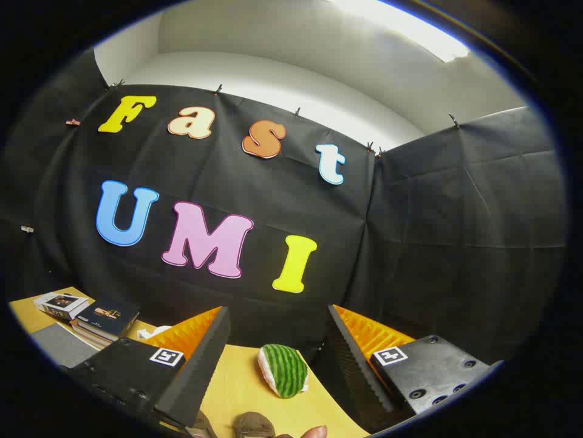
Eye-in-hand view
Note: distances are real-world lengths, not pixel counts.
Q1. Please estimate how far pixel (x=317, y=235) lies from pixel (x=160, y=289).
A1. Roughly 79.9 centimeters.

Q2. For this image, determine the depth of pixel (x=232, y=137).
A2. Roughly 88.9 centimeters.

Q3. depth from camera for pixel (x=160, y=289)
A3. Roughly 66.6 centimeters.

